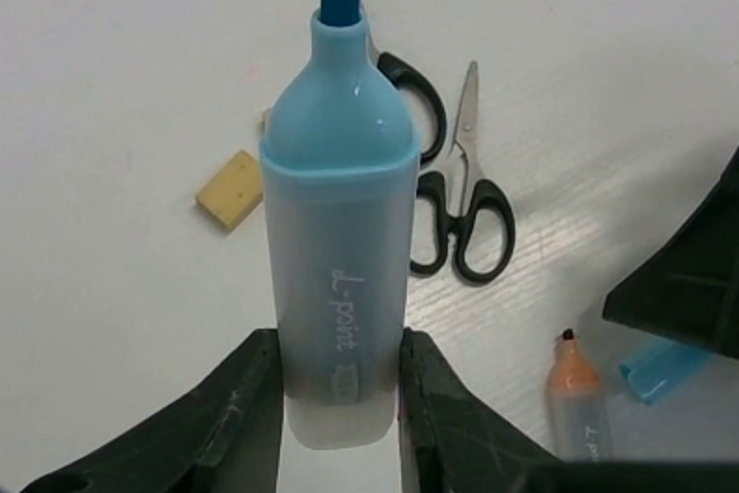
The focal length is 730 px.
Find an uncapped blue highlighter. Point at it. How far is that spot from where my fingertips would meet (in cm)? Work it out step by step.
Where the fingertips would meet: at (338, 345), depth ~ 14.9 cm
Uncapped blue highlighter: at (336, 200), depth ~ 10.4 cm
Forward = object depth - fingertip depth = 10.4 - 14.9 = -4.5 cm
Right of the fingertips ~ 0.2 cm
Down from the fingertips ~ -2.6 cm
Total distance = sqrt(forward**2 + right**2 + down**2) = sqrt((-4.5)**2 + 0.2**2 + (-2.6)**2) = 5.2 cm
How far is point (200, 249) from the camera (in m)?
0.34
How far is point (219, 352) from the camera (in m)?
0.33
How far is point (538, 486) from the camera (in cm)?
3.8
